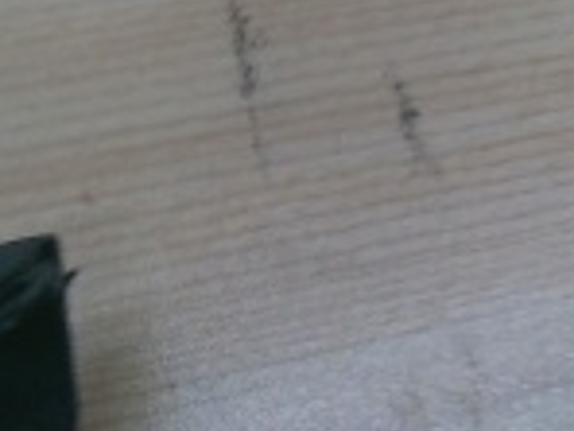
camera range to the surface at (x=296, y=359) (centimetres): 11
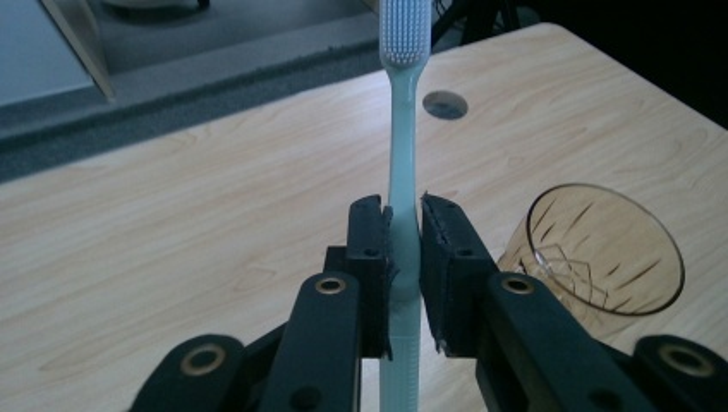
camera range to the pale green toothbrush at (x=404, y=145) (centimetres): 10
